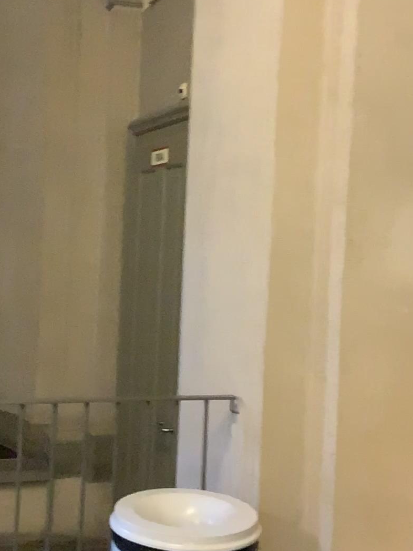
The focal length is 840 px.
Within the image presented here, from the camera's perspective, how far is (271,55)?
2846mm

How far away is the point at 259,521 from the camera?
2.97 m

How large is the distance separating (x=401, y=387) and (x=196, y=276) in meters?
0.97

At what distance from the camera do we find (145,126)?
4.92 metres

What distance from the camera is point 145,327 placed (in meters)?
4.79

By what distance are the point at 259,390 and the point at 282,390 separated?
0.09 metres

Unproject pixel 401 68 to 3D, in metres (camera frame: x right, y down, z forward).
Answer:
(0.63, -0.67, 2.74)

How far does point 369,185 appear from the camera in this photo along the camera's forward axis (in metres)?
2.73

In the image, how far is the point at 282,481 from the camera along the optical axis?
291 cm

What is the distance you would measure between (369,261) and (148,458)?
7.87ft

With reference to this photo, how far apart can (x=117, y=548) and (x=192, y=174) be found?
1.53 m

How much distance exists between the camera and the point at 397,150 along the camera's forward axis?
2.76 meters

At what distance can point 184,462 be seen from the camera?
334 cm

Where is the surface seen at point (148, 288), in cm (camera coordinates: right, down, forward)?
(-33, 7, 475)

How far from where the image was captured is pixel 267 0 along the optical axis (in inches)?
113

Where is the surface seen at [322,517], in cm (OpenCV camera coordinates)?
(37, 78, 278)
